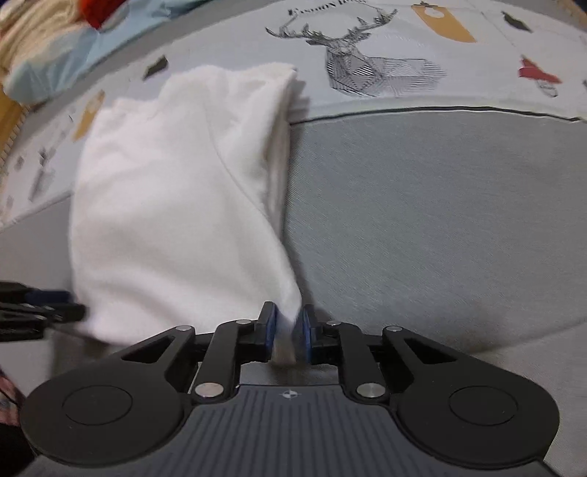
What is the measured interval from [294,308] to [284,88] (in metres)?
0.16

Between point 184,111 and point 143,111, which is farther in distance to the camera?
point 143,111

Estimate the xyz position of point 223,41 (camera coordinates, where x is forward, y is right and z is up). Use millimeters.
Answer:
(307, -97, 297)

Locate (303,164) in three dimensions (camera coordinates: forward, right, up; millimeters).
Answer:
(203, 9, 63)

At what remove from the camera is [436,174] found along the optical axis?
0.569 ft

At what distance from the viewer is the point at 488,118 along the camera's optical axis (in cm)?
17.3

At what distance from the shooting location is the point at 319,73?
0.764 feet

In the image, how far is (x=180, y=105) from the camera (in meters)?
0.20

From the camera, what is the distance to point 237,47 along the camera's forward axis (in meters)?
0.29

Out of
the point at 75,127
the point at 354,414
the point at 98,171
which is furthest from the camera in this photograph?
the point at 75,127

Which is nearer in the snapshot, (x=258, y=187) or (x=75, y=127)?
(x=258, y=187)

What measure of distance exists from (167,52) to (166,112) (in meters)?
0.27

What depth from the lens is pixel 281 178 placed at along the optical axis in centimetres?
19.4

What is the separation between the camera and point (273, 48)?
0.27 meters

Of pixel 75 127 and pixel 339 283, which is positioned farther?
pixel 75 127

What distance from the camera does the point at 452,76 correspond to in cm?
19.5

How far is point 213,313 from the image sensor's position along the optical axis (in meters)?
0.16

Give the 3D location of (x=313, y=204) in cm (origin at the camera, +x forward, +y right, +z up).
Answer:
(19.1, 1.6, 3.0)

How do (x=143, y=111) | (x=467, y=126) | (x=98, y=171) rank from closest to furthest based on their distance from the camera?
(x=467, y=126)
(x=98, y=171)
(x=143, y=111)

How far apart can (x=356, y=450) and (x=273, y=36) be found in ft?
1.28

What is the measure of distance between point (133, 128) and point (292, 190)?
0.18m

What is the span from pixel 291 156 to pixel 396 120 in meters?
0.09

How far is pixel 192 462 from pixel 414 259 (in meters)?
0.16
